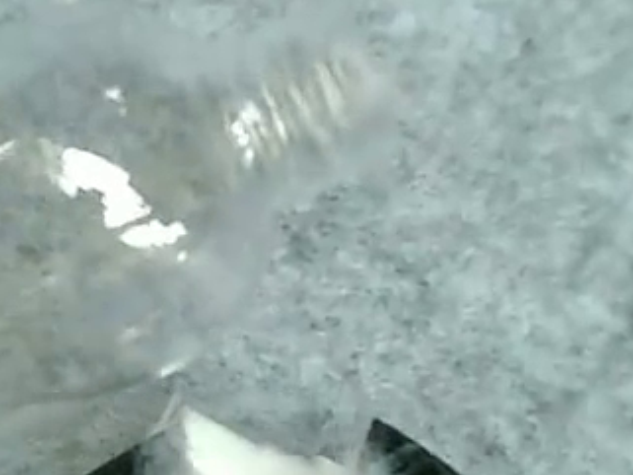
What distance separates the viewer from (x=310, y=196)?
4.71 inches

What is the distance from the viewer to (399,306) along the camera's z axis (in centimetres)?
12.6

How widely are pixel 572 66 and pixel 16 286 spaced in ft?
0.258

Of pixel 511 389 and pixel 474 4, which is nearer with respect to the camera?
pixel 474 4

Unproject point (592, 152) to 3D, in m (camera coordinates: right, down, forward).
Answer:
(0.034, -0.010, 0.118)

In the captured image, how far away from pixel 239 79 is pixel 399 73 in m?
0.020

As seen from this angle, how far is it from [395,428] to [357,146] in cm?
4.2

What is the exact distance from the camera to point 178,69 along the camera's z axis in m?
0.113

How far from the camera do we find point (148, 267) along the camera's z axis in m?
0.123

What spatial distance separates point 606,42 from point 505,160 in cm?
1.7

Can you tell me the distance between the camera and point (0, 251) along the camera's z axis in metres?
0.122

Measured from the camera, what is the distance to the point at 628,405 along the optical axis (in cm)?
13.3

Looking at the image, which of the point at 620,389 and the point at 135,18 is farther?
the point at 620,389

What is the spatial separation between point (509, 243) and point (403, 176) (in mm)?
17

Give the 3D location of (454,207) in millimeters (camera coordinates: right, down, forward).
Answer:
(18, -4, 121)

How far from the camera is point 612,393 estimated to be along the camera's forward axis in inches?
5.22

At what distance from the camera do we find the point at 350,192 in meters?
0.120

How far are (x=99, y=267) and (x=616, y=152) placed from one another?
69 millimetres

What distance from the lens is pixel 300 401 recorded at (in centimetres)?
13.2

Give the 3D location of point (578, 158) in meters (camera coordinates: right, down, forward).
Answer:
(0.033, -0.010, 0.119)

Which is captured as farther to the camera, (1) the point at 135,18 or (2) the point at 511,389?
(2) the point at 511,389
